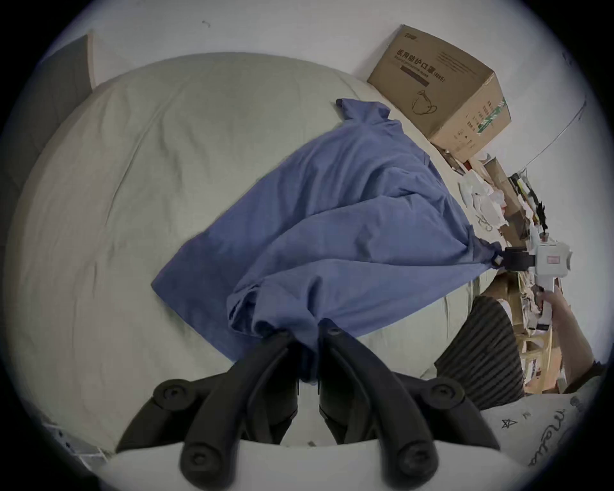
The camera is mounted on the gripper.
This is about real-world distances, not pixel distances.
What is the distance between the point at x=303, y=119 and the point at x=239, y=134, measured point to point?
Around 13.6 centimetres.

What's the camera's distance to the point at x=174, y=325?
I'd estimate 11.7 centimetres.

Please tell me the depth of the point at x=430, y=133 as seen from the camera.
Around 57.2 centimetres.

